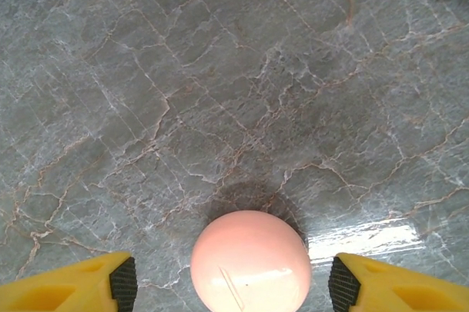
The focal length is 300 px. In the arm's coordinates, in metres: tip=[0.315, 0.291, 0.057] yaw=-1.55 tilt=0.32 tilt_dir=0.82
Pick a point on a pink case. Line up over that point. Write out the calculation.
Pink case: pixel (251, 267)
Where the gripper would land: (246, 232)
Offset right in the image ≈ 0.003 m
Offset up in the image ≈ -0.011 m
Image right, in the arm's axes = (cos(yaw), sin(yaw)) = (cos(-1.55), sin(-1.55)) = (0.021, -1.000)
Image up, in the arm's axes = (-sin(yaw), cos(yaw)) = (1.000, 0.021)
Move = offset right × image right + offset up × image up = 0.003 × (0.021, -1.000) + (-0.011) × (1.000, 0.021) = (-0.011, -0.003) m
Goal = tip + move = (0.315, 0.291) + (-0.011, -0.003) = (0.304, 0.288) m
Length of the move = √((-0.011)² + (-0.003)²) = 0.011 m
Lined up before the move (within 0.02 m)? 0.011 < 0.02, so yes
